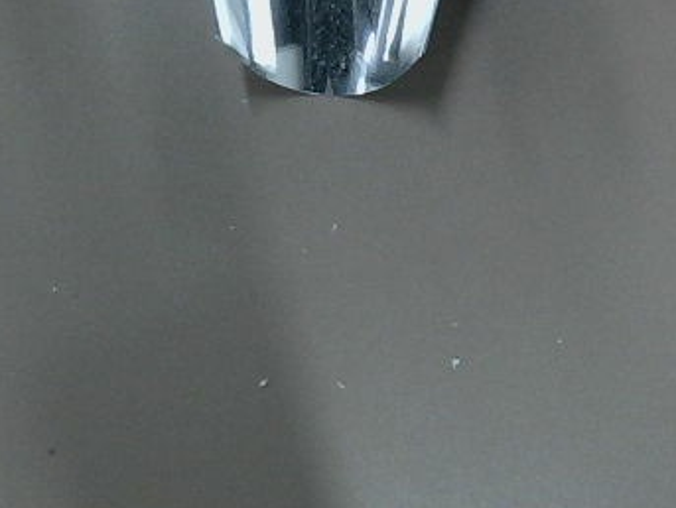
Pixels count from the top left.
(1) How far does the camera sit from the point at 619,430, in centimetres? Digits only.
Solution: 31.9
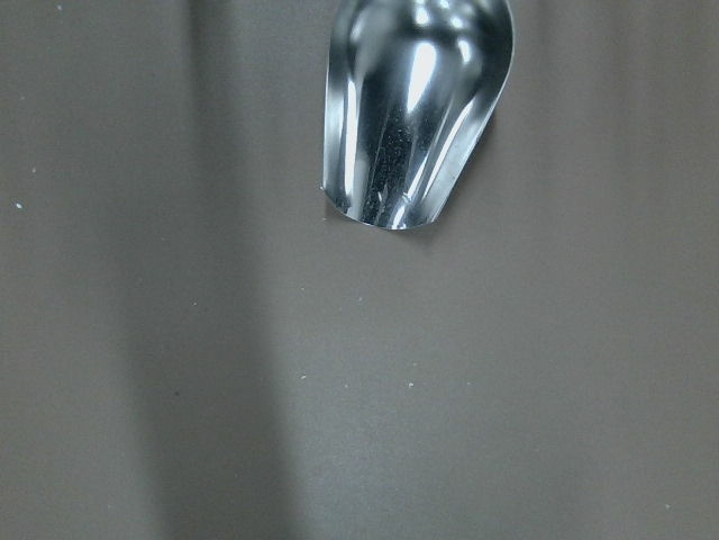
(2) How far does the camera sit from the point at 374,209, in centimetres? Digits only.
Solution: 31.0
